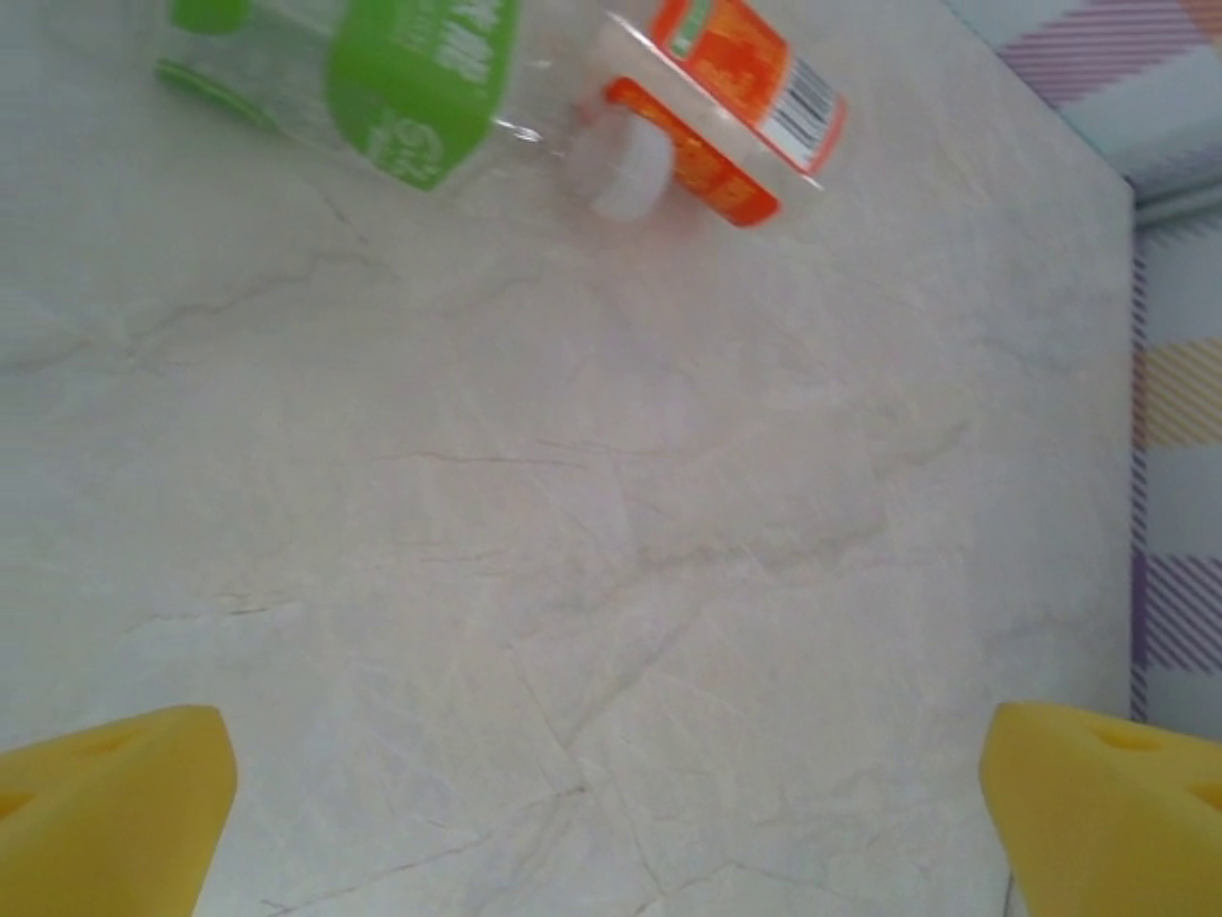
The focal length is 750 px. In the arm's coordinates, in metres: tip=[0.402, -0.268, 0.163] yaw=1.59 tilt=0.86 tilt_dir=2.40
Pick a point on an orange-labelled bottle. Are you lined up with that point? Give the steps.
Orange-labelled bottle: at (736, 98)
Spot straight below the gripper: (281, 643)
Gap right in the picture ≈ 0.111 m
Gap up in the picture ≈ 0.167 m
Picture right, in the arm's axes = (cos(yaw), sin(yaw)) = (cos(1.59), sin(1.59)) = (-0.019, 1.000)
Picture up, in the arm's axes = (-sin(yaw), cos(yaw)) = (-1.000, -0.019)
Move = gap right × picture right + gap up × picture up = 0.111 × (-0.019, 1.000) + 0.167 × (-1.000, -0.019) = (-0.169, 0.108) m
New position = tip + move = (0.402, -0.268) + (-0.169, 0.108) = (0.233, -0.160) m
Length of the move = √((-0.169)² + 0.108²) = 0.201 m
Lined up (within 0.02 m)? 0.201 ≥ 0.02, so no
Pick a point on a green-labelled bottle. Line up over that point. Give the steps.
Green-labelled bottle: at (365, 65)
Spot straight below the gripper: (281, 643)
Gap right in the picture ≈ -0.003 m
Gap up in the picture ≈ 0.136 m
Picture right, in the arm's axes = (cos(yaw), sin(yaw)) = (cos(1.59), sin(1.59)) = (-0.019, 1.000)
Picture up, in the arm's axes = (-sin(yaw), cos(yaw)) = (-1.000, -0.019)
Move = gap right × picture right + gap up × picture up = -0.003 × (-0.019, 1.000) + 0.136 × (-1.000, -0.019) = (-0.136, -0.006) m
New position = tip + move = (0.402, -0.268) + (-0.136, -0.006) = (0.266, -0.274) m
Length of the move = √((-0.136)² + (-0.006)²) = 0.136 m
Lined up already (within 0.02 m)? 0.136 ≥ 0.02, so no
